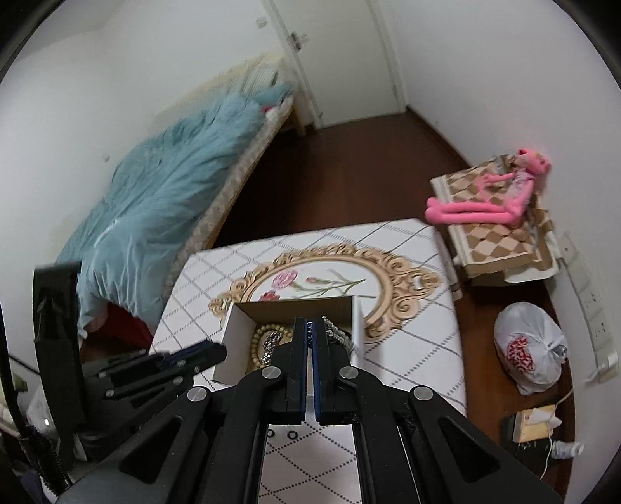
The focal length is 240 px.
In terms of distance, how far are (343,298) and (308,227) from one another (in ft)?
3.147

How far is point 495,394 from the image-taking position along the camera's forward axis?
467mm

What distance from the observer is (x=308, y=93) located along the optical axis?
1840 mm

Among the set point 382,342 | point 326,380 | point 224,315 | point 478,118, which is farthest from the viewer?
point 478,118

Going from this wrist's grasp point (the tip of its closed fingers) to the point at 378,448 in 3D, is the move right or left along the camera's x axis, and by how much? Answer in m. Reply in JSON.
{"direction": "right", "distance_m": 0.017}

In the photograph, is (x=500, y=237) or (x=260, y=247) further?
(x=500, y=237)

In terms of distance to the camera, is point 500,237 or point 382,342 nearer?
point 382,342

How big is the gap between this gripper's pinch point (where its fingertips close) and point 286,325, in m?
0.239

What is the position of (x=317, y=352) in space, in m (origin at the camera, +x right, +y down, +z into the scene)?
(0.004, 0.038, 0.097)

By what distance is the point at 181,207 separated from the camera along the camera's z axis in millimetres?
600

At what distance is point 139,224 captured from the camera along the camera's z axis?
49.4cm

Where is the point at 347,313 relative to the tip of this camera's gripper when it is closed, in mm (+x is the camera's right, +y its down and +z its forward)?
(49, 28, 177)

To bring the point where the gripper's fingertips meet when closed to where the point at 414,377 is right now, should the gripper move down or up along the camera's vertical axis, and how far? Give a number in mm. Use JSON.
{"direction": "down", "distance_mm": 105}

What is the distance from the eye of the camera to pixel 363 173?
137.8 centimetres

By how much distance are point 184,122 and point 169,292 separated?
1688 millimetres

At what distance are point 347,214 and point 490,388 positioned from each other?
3.282 ft

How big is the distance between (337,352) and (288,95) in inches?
80.94

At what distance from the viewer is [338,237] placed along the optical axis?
44.6cm

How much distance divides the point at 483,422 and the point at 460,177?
0.848m

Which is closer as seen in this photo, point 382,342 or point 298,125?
point 382,342

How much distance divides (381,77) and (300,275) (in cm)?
221.5

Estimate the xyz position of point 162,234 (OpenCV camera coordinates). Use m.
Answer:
(-0.379, -0.076, 0.534)

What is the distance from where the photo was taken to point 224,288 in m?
0.461

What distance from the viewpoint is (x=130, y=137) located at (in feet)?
5.962

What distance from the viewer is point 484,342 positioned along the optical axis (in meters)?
0.580

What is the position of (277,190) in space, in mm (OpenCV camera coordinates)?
(-212, -488, 1551)

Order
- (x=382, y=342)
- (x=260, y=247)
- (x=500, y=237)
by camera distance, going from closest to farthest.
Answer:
(x=382, y=342) → (x=260, y=247) → (x=500, y=237)
